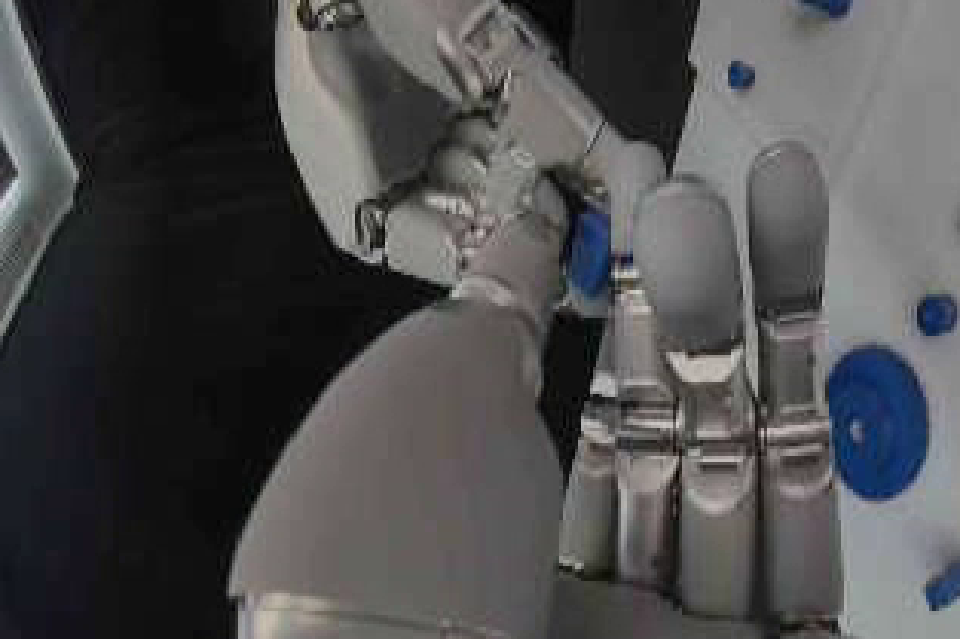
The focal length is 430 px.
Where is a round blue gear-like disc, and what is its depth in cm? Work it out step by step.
Pixel: (875, 423)
Edge pixels: (878, 347), (878, 499)
Span in pixels = 499 - 347 = 152 px
Real span ≈ 5.7 cm
Depth = focal length · real span / span in pixels = 430 · 5.7 / 152 = 16.1 cm
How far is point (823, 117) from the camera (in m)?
0.172
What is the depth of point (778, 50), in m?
0.190
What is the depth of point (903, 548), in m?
0.152
